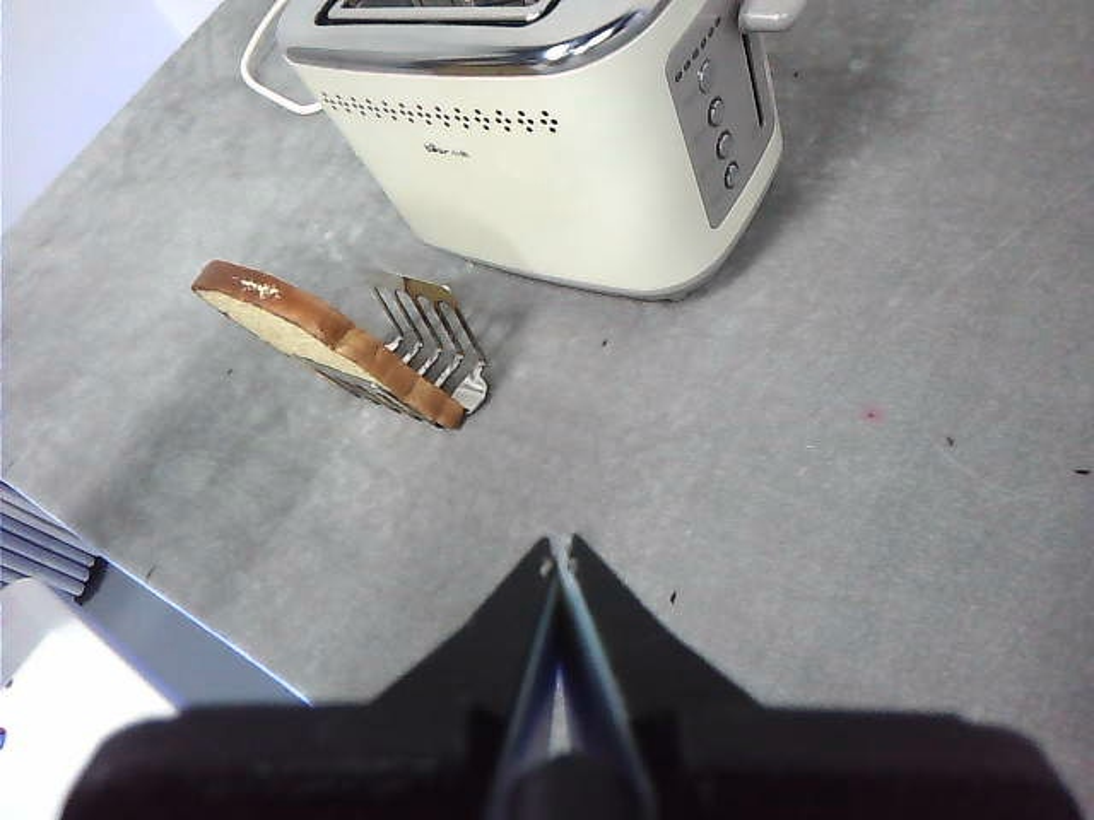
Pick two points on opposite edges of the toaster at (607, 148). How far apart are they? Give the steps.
True span ~ 25.4 cm
Opposite edges: (352, 148), (780, 148)
Apparent span = 780 - 352 = 428 px
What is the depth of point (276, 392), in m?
0.550
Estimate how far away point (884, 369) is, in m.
0.391
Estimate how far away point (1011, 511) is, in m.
0.334
